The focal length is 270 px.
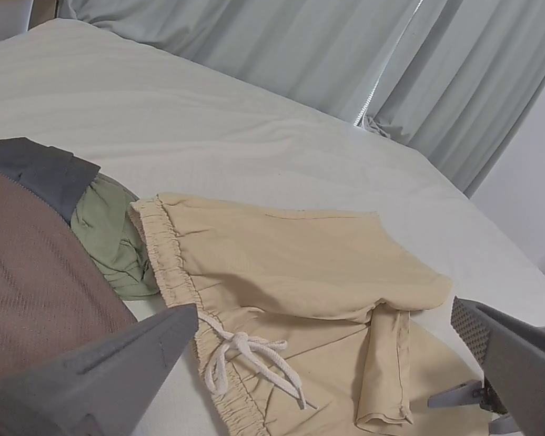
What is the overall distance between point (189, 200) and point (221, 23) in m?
0.969

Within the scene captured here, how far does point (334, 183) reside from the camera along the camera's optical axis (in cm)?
63.8

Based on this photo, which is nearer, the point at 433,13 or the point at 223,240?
the point at 223,240

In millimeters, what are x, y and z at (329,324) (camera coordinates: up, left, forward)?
(-130, -65, 319)

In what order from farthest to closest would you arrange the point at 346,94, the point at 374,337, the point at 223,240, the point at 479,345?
1. the point at 346,94
2. the point at 374,337
3. the point at 223,240
4. the point at 479,345

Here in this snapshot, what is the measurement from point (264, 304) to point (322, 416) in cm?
11.8

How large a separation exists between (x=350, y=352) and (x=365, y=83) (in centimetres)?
125.8

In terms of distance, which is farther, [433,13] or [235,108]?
[433,13]

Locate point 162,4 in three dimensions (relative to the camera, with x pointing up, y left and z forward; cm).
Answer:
(76.7, 44.7, 80.7)

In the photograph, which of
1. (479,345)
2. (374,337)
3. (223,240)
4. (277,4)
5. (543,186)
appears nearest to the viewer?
(479,345)

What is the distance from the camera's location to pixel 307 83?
1.153m

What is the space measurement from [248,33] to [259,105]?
37.0 centimetres

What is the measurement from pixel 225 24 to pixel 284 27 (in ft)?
0.799

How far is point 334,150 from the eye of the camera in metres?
0.834

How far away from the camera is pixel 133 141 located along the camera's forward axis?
1.386ft

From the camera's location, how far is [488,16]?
92.1cm

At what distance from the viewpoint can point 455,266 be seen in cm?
55.0

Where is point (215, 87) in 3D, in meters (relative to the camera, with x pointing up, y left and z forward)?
(0.426, 0.200, 0.841)

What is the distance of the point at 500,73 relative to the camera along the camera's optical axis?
3.843 ft

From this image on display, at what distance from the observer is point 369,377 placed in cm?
26.8

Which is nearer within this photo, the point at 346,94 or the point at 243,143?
the point at 243,143

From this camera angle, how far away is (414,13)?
938 millimetres

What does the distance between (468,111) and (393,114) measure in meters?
0.623
